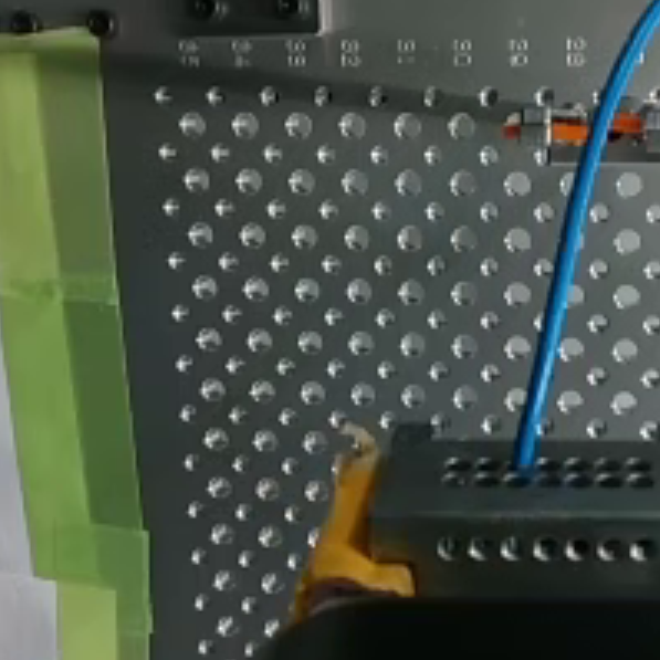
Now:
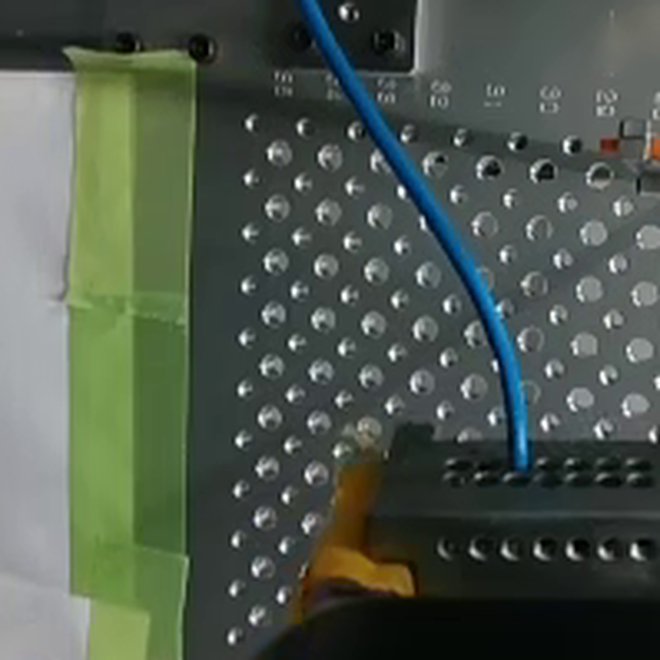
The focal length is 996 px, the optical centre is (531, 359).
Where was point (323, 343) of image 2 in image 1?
[258, 312]
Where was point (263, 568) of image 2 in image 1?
[223, 535]
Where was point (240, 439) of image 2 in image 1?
[185, 413]
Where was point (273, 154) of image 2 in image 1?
[186, 125]
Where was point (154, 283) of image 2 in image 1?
[80, 265]
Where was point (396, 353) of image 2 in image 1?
[332, 317]
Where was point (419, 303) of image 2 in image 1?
[350, 266]
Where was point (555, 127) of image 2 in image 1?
[470, 80]
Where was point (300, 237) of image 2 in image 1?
[223, 208]
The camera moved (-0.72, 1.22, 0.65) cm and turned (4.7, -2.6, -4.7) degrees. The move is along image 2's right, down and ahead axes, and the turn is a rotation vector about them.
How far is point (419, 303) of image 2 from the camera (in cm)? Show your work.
Match in image 1: (350, 266)
Lens distortion: small
Corrected for the turn = (350, 266) rotated by (-4.7, 2.6, 4.7) degrees = (402, 336)
Disparity in y = 336 - 303 = 33 px
Pixels from centre = 336 - 359 = -23 px
Depth = (focal length × move down - pixels from centre × move ahead) / disparity = (996 × 1.22 - (-23) × 0.65) / 33 = (1215.12 - (-14.95)) / 33 = 1230.07 / 33 = 37.3 cm
